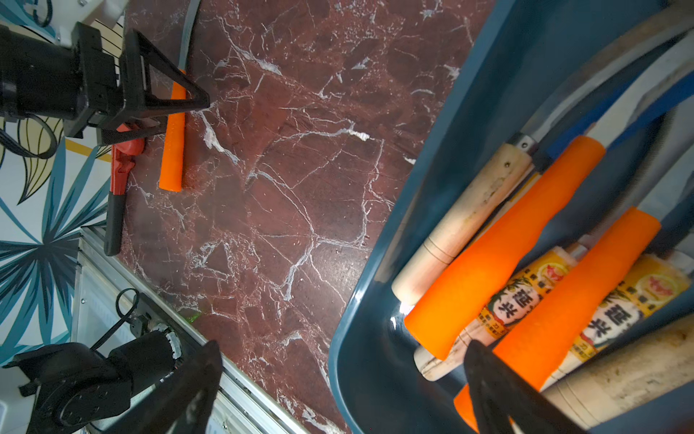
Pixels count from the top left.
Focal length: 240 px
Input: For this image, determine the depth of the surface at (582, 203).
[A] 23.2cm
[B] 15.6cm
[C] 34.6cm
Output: B
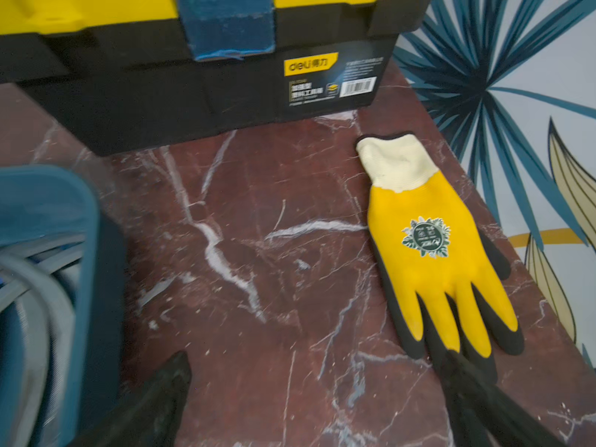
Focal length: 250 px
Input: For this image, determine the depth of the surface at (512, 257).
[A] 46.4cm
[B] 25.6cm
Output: B
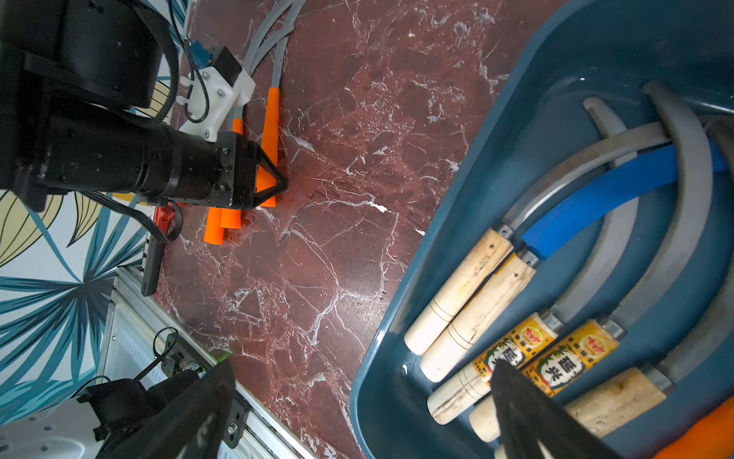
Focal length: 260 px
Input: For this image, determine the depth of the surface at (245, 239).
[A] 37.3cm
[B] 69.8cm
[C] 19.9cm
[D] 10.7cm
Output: A
